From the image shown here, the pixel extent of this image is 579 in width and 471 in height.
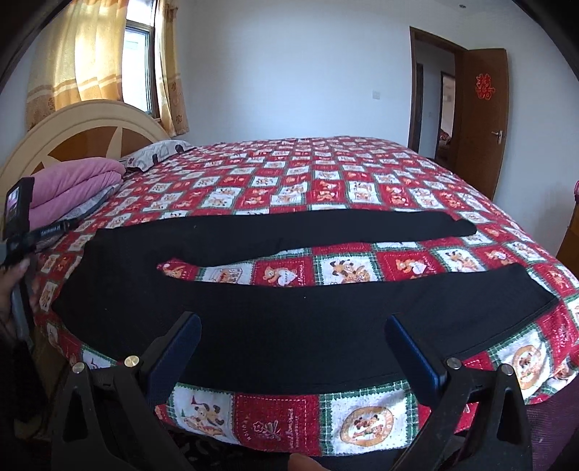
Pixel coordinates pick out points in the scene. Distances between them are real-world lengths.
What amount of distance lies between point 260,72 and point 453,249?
96.42 inches

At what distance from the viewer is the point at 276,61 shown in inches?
67.12

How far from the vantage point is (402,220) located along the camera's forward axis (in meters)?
0.409

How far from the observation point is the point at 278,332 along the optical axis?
0.232 m

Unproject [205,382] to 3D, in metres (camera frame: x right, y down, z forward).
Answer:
(-0.093, 0.142, 0.194)

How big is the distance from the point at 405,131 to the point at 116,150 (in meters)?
2.783

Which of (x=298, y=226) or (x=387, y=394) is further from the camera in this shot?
(x=298, y=226)

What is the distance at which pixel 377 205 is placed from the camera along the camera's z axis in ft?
1.590

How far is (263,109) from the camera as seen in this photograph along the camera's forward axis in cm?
203.2

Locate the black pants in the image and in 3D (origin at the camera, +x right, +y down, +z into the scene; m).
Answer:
(275, 319), at (-0.018, 0.079, 0.244)

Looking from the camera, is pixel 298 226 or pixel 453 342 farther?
pixel 298 226

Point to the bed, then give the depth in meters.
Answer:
(326, 181), 0.608 meters

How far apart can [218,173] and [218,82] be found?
1.960m

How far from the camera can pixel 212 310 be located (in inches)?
10.07

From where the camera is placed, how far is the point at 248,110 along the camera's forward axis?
2.038m

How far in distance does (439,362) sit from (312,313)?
0.187 m

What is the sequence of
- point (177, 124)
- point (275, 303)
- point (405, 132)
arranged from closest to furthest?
point (275, 303) < point (177, 124) < point (405, 132)

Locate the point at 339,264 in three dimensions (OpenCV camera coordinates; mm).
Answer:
(68, 21, 312)

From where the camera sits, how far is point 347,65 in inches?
66.92
